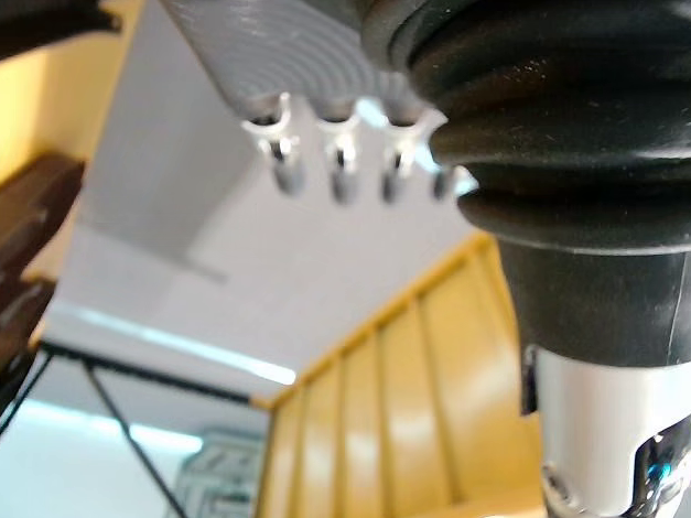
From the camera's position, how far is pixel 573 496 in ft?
0.280

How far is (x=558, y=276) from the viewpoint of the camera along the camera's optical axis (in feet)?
0.218

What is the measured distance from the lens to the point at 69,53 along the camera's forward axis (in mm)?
313

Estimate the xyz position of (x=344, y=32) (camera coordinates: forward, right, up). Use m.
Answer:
(0.070, 0.000, 0.047)

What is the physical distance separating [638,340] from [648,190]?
0.099 ft

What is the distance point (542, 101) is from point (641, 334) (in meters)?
0.047

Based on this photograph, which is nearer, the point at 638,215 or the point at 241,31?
the point at 638,215

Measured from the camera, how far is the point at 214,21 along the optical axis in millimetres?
72

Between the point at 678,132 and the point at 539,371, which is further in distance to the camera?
the point at 539,371

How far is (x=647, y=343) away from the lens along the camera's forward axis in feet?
0.195

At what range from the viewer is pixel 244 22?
72 millimetres

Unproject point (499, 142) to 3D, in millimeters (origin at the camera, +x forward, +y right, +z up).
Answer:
(50, 23, 17)

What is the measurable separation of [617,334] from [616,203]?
0.098 ft

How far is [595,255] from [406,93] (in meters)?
0.060

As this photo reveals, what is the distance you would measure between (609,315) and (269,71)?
94 millimetres

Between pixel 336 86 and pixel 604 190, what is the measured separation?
0.220ft

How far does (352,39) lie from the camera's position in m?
0.072

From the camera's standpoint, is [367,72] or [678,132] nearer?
[678,132]

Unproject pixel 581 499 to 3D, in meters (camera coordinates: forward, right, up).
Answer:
(0.083, 0.062, -0.063)

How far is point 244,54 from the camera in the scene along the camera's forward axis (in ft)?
0.267

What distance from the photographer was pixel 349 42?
0.073 meters
